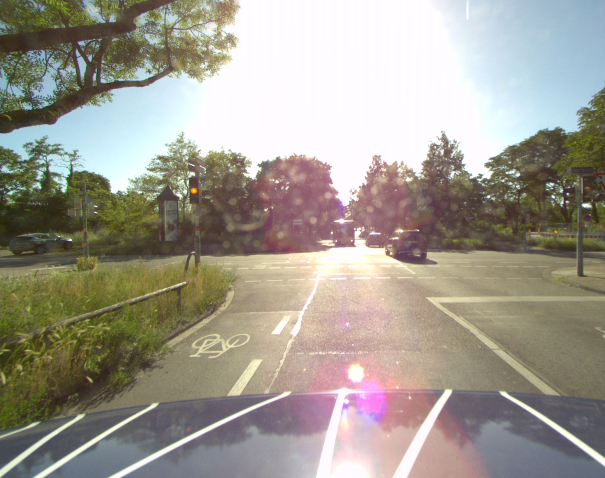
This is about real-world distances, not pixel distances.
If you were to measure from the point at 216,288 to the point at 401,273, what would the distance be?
5.64 m

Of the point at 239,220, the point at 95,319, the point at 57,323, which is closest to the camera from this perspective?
the point at 57,323

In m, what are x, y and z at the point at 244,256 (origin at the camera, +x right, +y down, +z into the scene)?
(-3.70, 1.18, 21.75)

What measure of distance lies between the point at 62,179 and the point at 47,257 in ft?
72.6

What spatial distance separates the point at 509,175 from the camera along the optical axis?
4225 centimetres

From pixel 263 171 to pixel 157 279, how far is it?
34.6 metres

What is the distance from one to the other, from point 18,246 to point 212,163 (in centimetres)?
1748

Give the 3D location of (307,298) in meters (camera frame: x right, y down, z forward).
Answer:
(0.17, 1.47, 7.87)

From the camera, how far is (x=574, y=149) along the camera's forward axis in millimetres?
11531

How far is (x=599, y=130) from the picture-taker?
31.8 ft

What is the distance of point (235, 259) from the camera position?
1934cm

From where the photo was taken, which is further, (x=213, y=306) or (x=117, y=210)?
(x=117, y=210)

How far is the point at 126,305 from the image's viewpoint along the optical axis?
16.5ft

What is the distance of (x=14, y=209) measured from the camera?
39451mm

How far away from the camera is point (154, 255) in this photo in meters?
25.0

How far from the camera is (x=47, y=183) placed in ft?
132

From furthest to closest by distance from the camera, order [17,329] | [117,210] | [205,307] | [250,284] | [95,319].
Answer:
[117,210], [250,284], [205,307], [95,319], [17,329]

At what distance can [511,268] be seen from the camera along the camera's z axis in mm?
10801

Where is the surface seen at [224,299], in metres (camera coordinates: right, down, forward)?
(-1.79, 1.42, 7.75)

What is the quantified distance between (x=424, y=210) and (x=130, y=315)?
42987 mm

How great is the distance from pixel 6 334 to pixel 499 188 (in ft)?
165

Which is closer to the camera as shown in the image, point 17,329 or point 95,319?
point 17,329

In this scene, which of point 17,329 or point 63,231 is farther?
point 63,231
